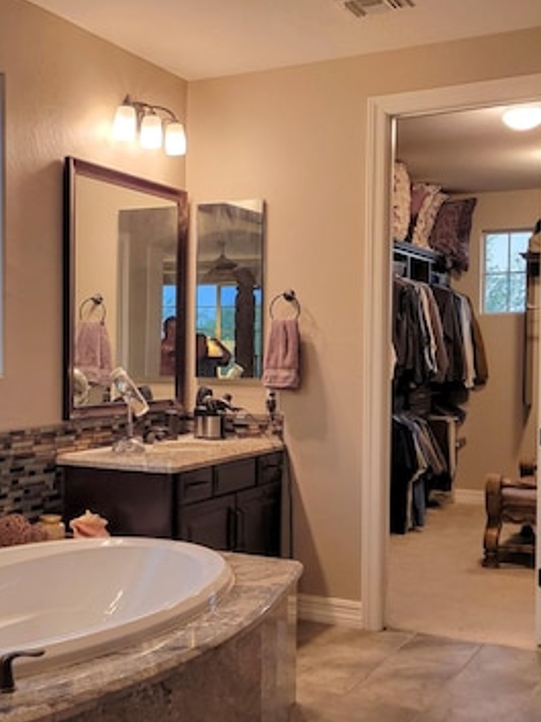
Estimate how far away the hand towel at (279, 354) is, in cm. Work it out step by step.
Opposite edges: (283, 318), (280, 389)
True size: about 32.3 cm
Size in pixels = sqrt((283 - 280)^2 + (389 - 318)^2) = 71 px
Focal length: about 940 px
Depth = focal length * true size / size in pixels = 940 * 32.3 / 71 = 427.6 cm
